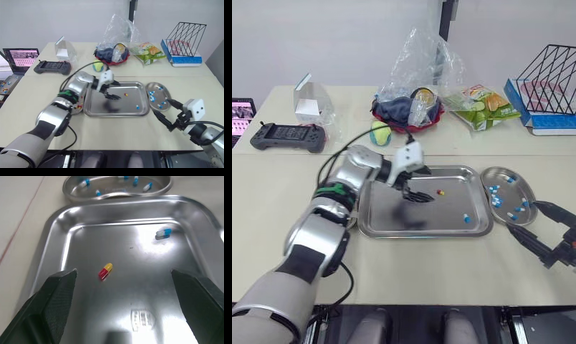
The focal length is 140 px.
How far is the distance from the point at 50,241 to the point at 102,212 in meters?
0.083

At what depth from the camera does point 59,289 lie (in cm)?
7.1

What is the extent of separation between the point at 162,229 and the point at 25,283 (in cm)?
17.3

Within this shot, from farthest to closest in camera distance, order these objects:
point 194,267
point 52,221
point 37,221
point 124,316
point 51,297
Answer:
point 37,221, point 52,221, point 194,267, point 124,316, point 51,297

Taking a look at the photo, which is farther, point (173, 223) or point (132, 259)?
point (173, 223)

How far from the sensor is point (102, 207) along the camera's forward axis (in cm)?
19.7

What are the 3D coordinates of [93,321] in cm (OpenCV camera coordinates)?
(-1.9, 5.7, 13.0)

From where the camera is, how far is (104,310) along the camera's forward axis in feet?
0.441

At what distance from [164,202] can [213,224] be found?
0.221 feet

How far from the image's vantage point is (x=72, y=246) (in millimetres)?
184

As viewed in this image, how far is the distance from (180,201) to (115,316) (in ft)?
0.559

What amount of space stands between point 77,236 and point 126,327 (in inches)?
5.17

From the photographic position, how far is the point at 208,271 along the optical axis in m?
0.143

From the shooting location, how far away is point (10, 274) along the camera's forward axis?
0.162 m

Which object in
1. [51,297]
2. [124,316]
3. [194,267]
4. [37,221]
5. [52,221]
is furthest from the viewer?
[37,221]

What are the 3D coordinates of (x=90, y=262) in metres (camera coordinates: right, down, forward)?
(-0.028, 0.002, 0.168)

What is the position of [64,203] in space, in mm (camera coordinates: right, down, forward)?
(-82, -96, 232)

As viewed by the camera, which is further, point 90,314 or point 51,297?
point 90,314

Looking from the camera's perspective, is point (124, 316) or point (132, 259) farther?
point (132, 259)

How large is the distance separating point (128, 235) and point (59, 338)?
0.480 ft

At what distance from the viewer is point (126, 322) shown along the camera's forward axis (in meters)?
0.127

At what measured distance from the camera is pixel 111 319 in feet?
0.425

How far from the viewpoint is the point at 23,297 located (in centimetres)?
12.3
